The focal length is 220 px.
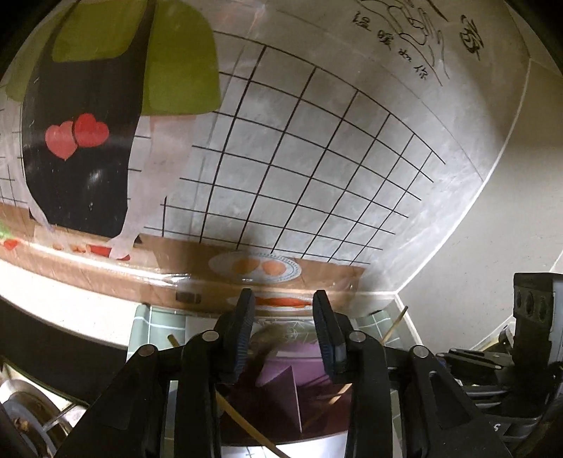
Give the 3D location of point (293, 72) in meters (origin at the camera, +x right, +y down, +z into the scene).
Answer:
(0.008, -0.121, 0.124)

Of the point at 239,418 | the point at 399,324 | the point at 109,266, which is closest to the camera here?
the point at 239,418

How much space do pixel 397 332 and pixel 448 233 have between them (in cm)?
21.7

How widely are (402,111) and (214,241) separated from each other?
0.229 metres

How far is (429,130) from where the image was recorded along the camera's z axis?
0.562ft

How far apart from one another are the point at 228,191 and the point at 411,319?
15.86 inches

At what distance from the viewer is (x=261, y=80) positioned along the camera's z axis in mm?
125

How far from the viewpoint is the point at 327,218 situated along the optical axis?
0.748ft

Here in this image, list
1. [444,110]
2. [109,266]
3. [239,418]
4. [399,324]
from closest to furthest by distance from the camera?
[239,418], [444,110], [109,266], [399,324]

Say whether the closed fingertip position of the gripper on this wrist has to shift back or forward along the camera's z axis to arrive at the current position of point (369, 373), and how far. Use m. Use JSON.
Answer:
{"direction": "back", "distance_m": 0.071}

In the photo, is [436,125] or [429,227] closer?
[436,125]

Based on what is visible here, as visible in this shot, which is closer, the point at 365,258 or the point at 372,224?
the point at 372,224

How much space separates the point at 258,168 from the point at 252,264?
119 mm

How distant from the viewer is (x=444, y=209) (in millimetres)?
263

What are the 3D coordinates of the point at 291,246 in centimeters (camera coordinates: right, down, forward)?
(1.0, 0.9, 24.4)

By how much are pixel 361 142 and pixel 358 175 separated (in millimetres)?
36

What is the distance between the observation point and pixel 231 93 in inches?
5.00

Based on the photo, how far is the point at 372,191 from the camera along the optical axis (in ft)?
0.702

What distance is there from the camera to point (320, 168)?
0.610ft

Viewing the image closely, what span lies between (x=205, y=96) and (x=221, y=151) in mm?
48

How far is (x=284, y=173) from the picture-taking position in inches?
7.18

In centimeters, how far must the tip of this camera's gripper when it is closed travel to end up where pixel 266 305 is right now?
17.8

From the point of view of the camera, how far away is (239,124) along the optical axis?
145mm

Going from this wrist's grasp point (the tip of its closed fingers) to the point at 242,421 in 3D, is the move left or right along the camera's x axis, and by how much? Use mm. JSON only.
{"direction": "left", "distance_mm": 28}

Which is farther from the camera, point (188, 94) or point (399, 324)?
point (399, 324)

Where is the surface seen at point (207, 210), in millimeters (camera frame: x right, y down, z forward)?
(-69, -26, 191)

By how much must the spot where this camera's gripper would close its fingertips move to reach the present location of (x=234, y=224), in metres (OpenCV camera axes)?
(-0.047, -0.048, 0.078)
